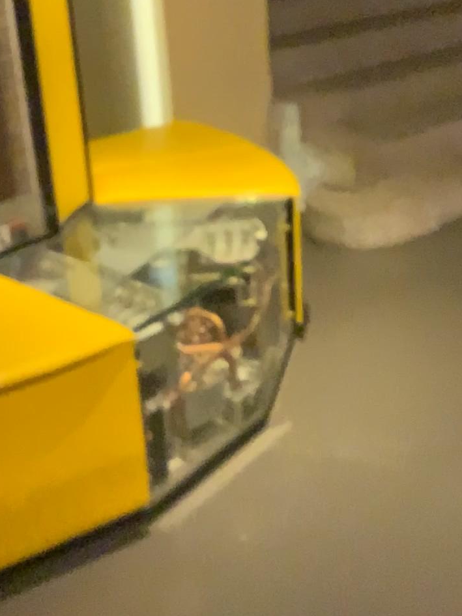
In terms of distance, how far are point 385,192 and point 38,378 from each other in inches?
94.2

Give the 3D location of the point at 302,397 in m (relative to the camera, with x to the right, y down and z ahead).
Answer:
(0.20, 0.25, 2.92)

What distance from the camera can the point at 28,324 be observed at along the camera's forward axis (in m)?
2.24

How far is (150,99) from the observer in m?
4.03

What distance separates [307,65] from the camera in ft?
15.7

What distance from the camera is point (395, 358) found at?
3.10 meters

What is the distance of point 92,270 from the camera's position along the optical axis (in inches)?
104

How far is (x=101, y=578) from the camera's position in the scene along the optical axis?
7.41ft

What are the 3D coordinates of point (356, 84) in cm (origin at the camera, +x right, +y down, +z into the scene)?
(57, -102, 475)

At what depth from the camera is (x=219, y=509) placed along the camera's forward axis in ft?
8.06

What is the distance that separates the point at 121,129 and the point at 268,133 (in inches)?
22.5

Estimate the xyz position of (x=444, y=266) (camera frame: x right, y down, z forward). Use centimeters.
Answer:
(76, -15, 374)

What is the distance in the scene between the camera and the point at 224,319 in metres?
2.79

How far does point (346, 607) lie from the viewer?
6.93 ft
